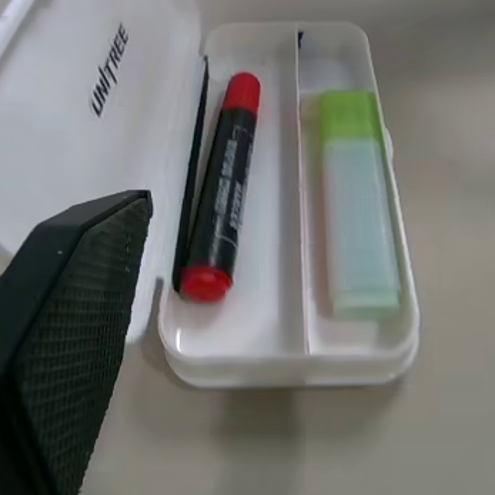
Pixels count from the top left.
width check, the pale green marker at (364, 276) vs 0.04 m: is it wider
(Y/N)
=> N
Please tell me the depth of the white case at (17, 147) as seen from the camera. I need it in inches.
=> Roughly 5.9 in.
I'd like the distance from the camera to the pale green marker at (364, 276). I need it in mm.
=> Close to 201 mm.
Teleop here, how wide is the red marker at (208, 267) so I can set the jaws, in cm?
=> Something like 1.5 cm.
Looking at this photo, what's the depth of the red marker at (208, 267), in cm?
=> Depth: 19.2 cm.
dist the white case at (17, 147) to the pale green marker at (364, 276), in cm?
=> approx 11.8 cm
